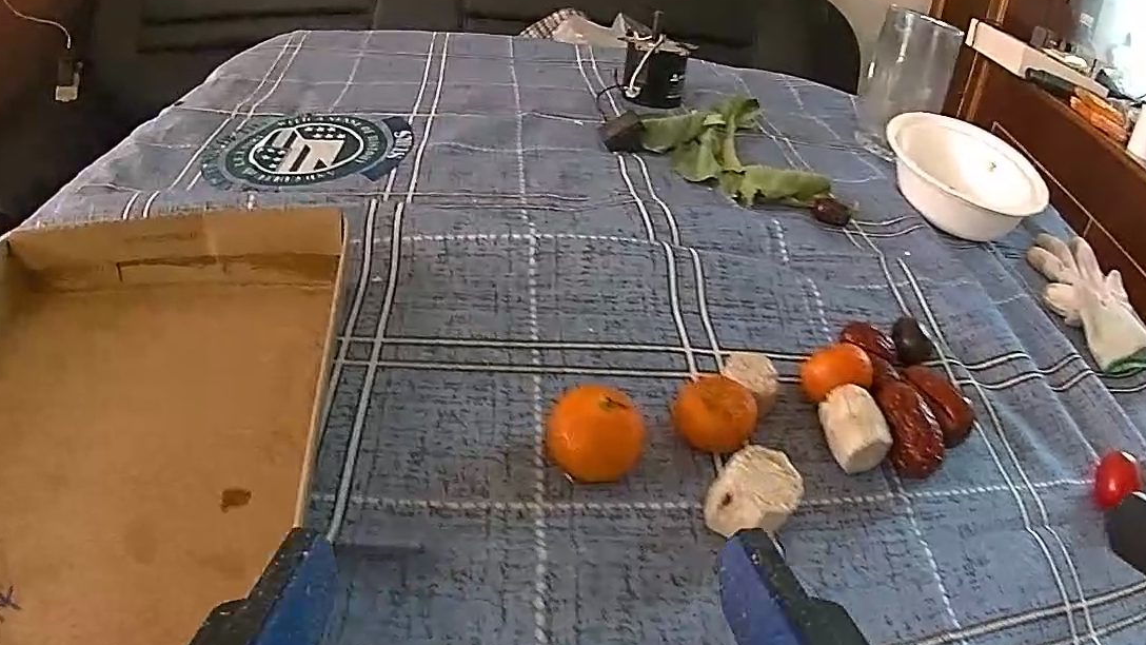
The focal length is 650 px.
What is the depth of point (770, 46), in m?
1.23
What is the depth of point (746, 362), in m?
0.28
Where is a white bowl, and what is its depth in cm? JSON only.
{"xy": [962, 176], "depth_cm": 46.7}
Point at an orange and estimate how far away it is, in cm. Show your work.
Location: (593, 433)
Endpoints: (546, 433), (644, 433)
Size in pixels = 644 - 546 = 98 px
Real size ≈ 3.5 cm
Distance from the camera = focal length · real size / size in pixels = 650 · 3.5 / 98 = 23.2 cm
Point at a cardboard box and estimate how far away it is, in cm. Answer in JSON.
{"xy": [78, 462], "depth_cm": 20.8}
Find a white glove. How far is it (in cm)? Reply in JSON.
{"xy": [1072, 261], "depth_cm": 39.6}
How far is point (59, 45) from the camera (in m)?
1.18
